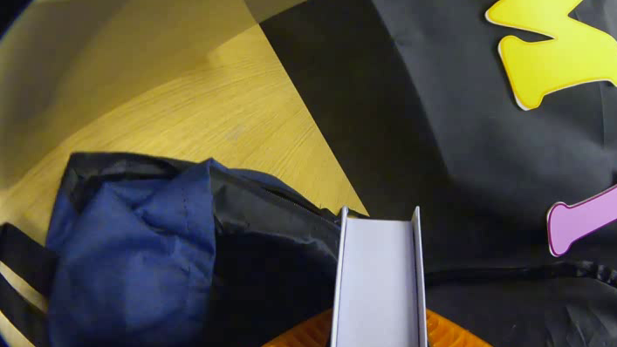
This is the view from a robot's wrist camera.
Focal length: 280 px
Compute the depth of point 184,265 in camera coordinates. 0.135 m.
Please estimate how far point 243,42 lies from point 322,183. 0.261 m.
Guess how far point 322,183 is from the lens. 0.409 m.
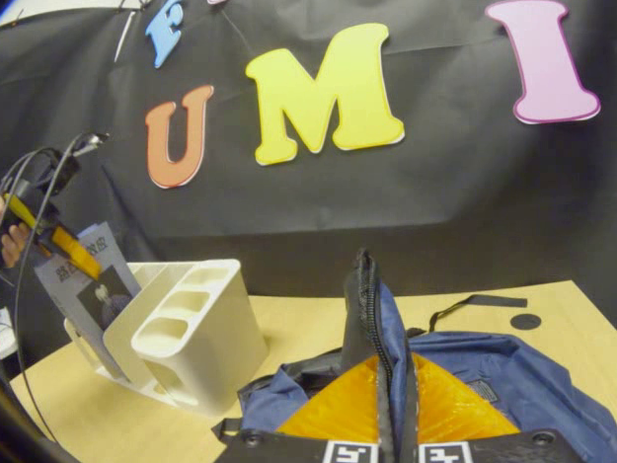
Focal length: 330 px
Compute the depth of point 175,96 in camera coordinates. 0.887 m.
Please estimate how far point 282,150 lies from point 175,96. 0.500 m.
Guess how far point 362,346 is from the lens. 0.146 m.
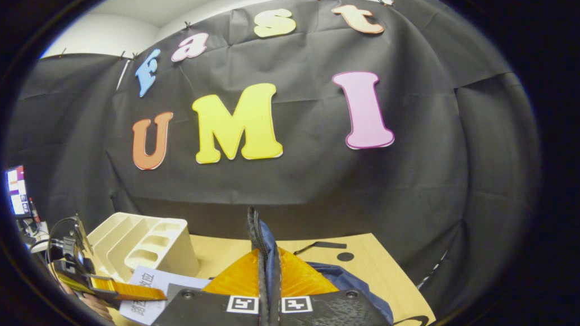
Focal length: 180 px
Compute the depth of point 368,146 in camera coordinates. 0.538 m.
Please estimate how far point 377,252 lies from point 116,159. 1.445 m.
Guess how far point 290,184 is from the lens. 0.611 m.
